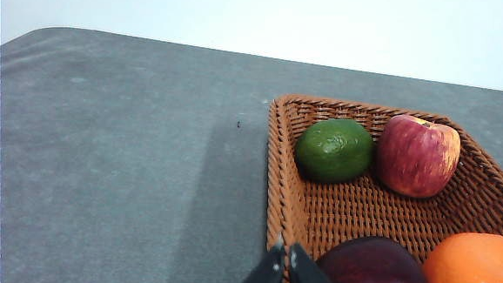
Does a leftward nudge carry the red-yellow apple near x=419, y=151 toward the centre or away from the centre of the image? -> Toward the centre.
After rotating the image 180 degrees, does the red-yellow apple appear to the left of the green fruit near x=333, y=149? -> Yes.
